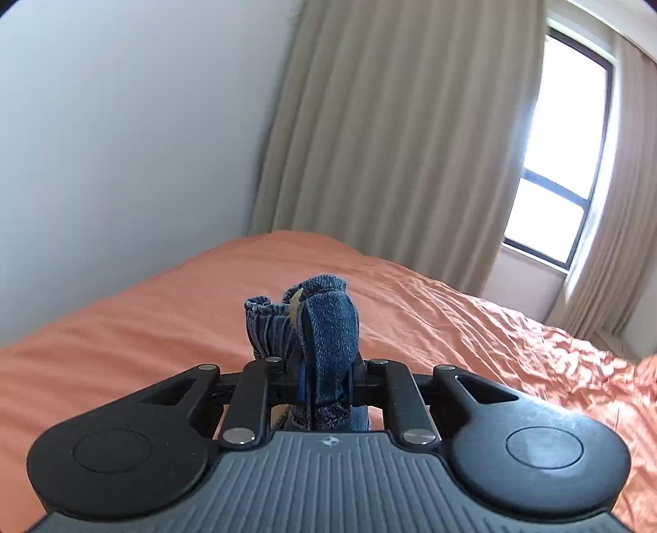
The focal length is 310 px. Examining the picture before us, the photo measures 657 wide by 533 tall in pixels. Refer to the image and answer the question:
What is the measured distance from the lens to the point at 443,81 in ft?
4.176

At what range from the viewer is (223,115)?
1238 mm

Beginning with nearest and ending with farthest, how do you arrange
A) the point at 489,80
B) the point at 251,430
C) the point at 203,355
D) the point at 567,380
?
1. the point at 251,430
2. the point at 203,355
3. the point at 567,380
4. the point at 489,80

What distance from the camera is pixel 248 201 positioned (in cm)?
176.2

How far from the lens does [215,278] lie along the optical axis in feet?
2.274

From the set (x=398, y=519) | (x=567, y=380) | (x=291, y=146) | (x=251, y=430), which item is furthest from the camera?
(x=291, y=146)

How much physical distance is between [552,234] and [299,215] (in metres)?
1.604

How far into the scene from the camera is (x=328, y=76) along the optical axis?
1492mm

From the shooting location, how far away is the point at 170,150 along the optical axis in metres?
1.023

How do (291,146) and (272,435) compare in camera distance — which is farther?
(291,146)

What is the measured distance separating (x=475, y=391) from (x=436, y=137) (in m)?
1.613

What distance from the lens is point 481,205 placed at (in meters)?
1.428

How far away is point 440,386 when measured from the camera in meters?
0.086

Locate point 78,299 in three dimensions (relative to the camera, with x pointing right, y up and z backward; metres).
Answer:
(-0.844, -0.080, -0.802)

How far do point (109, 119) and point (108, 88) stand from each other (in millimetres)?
105

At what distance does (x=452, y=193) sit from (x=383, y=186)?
37.5cm

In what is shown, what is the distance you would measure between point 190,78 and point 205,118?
22.2 centimetres

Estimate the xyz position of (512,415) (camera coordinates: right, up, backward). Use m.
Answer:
(0.048, -0.035, -0.061)

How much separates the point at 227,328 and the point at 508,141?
156.1 centimetres

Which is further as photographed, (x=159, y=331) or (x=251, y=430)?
(x=159, y=331)

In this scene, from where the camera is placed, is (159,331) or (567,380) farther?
(567,380)

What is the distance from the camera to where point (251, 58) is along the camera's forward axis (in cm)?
121.3

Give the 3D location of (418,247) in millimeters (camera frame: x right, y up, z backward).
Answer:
(515, 153, -1615)
